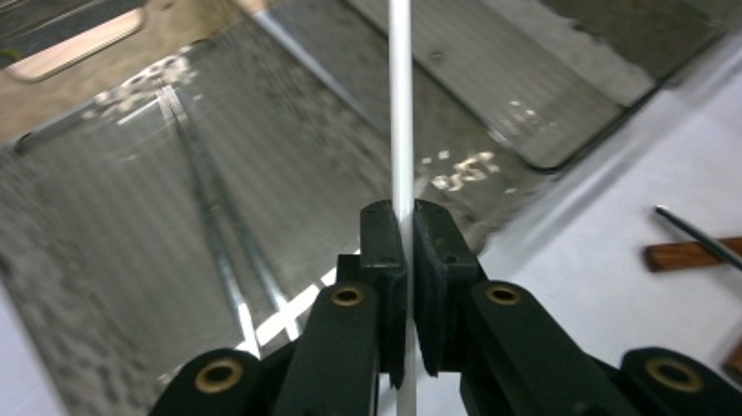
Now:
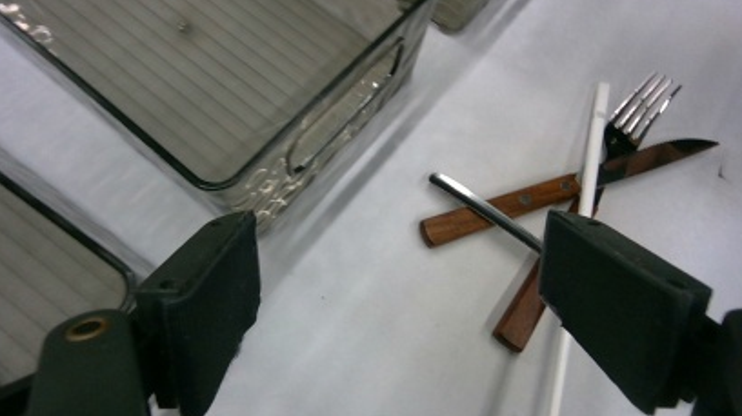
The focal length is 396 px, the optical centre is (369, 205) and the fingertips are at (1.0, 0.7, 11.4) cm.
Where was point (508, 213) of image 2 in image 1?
[740, 254]
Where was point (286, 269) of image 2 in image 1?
[519, 265]
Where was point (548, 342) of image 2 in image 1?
out of view
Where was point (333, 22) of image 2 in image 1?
[557, 65]
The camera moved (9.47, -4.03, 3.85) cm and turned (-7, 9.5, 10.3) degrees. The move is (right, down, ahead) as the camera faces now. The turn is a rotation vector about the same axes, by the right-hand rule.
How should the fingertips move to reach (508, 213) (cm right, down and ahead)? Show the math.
In image 1: (740, 254)
Lens distortion: small
With the camera's turn undone = (740, 254) rotated by (7, -9.5, -10.3) degrees = (632, 149)
Shift in x = 632 − 508 = 124 px
Pixels from centre = 632 − 369 = 263 px
Depth = (focal length × move right − pixels from centre × move ahead) / shift = (396 × 9.47 − 263 × 3.85) / 124 = (3750.12 − 1012.55) / 124 = 2737.57 / 124 = 22.1 cm
Right of the camera = (x − centre x) × depth / focal length = (508 − 369) × 22.1 / 396 = 7.8 cm
Down from the camera = (y − centre y) × depth / focal length = (213 − 205) × 22.1 / 396 = 0.4 cm
From the fingertips = (right, down, depth) − fingertips = (7.8, 0.4, 22.1) − (1.0, 0.7, 11.4) = (6.8, -0.3, 10.7) cm
Between the fingers? no
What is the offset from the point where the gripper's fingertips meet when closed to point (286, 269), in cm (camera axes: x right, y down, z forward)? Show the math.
In image 1: (519, 265)
Lens distortion: small
With the camera's turn undone = (519, 265) rotated by (7, -9.5, -10.3) degrees = (451, 194)
Shift in x = 451 − 286 = 165 px
Pixels from centre = 451 − 369 = 82 px
Depth = (focal length × move right − pixels from centre × move ahead) / shift = (396 × 9.47 − 82 × 3.85) / 165 = (3750.12 − 315.7) / 165 = 3434.42 / 165 = 20.8 cm
Right of the camera = (x − centre x) × depth / focal length = (286 − 369) × 20.8 / 396 = -4.4 cm
Down from the camera = (y − centre y) × depth / focal length = (269 − 205) × 20.8 / 396 = 3.4 cm
From the fingertips = (right, down, depth) − fingertips = (-4.4, 3.4, 20.8) − (1.0, 0.7, 11.4) = (-5.4, 2.7, 9.4) cm
Between the fingers? no
